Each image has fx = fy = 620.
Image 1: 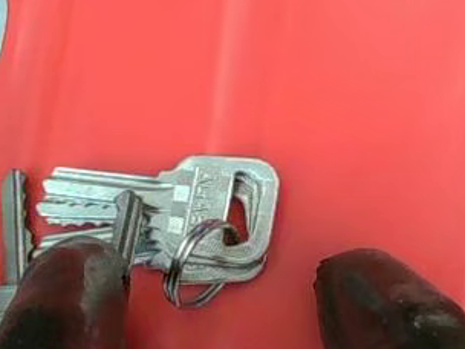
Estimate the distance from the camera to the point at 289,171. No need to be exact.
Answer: 11 cm.
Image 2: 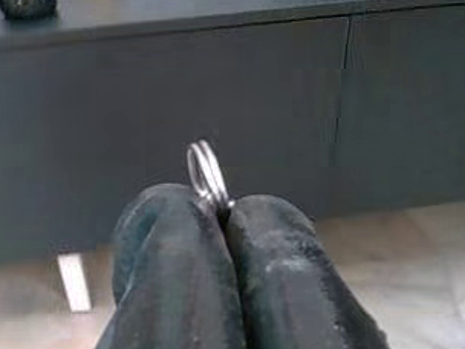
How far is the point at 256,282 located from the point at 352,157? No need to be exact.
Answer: 86 cm.
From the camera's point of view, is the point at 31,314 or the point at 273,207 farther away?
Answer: The point at 31,314.
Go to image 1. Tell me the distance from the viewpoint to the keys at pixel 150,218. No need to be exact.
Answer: 11 cm.
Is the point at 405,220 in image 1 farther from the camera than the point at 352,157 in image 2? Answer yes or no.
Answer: No.
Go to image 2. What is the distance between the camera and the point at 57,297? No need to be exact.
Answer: 112 cm.
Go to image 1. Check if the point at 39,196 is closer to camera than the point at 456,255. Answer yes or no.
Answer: No.
